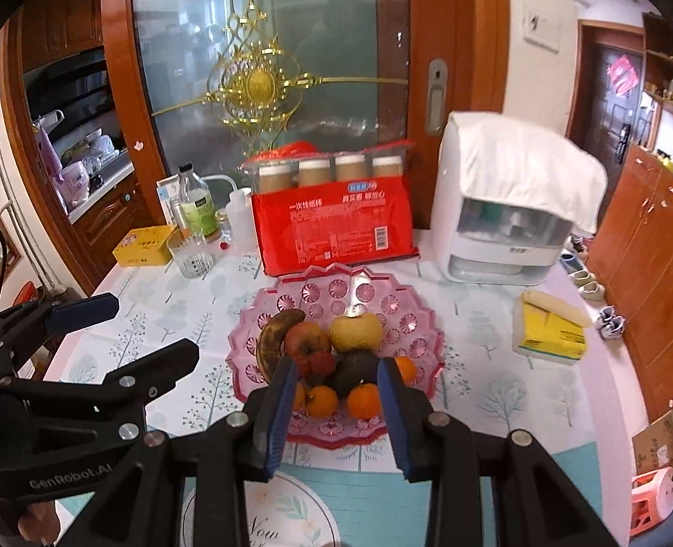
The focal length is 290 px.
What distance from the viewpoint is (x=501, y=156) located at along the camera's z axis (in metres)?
0.325

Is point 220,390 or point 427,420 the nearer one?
point 427,420

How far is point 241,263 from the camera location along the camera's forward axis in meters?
0.571

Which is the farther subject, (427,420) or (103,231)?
(103,231)

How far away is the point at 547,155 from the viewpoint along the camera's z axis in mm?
316

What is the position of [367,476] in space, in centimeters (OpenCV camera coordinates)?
(3.8, 24.2, 27.5)

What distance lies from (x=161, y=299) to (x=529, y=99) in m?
0.852

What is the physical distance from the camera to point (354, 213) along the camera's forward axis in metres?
0.482

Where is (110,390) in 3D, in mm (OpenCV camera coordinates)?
(-84, 42, 74)

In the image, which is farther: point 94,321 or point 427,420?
point 94,321

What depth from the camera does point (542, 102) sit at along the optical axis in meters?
0.383

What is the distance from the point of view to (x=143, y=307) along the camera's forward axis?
489mm

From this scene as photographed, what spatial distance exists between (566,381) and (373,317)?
35.2 centimetres

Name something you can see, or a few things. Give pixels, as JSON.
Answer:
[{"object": "pink glass fruit bowl", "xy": [409, 324]}]

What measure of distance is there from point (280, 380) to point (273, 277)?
44.9 centimetres

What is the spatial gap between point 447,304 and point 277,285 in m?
0.289

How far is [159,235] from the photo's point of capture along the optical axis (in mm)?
595

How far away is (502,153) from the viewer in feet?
1.065
